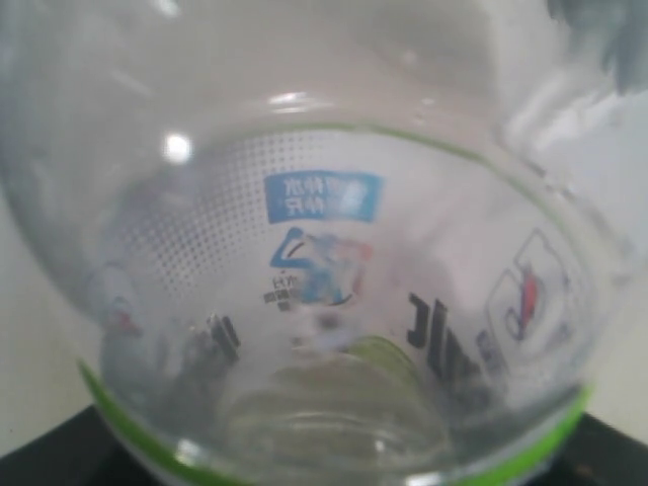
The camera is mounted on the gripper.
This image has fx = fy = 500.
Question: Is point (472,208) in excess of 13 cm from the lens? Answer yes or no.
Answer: yes

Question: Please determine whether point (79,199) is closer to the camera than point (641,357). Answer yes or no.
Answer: no

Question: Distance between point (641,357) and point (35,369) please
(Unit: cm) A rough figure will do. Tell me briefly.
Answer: They're about 26 cm apart.

